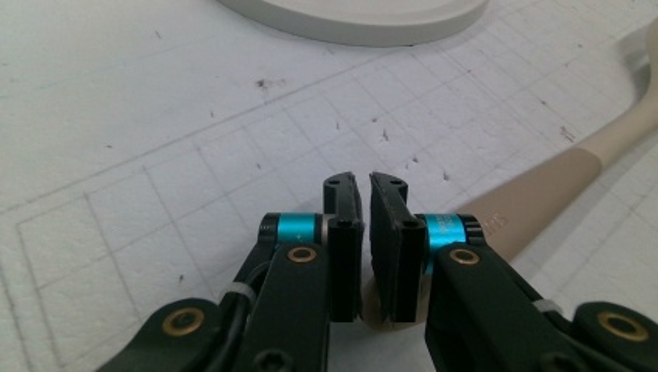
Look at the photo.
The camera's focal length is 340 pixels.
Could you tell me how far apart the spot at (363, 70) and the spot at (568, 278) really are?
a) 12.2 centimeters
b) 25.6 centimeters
a
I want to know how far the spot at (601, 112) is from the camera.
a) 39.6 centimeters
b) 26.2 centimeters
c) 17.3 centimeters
c
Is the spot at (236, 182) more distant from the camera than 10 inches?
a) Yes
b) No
b
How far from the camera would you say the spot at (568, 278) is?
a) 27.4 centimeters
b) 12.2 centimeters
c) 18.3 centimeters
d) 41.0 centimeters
b
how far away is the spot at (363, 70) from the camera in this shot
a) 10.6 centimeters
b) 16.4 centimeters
b
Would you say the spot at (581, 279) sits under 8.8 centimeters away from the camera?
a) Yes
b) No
b
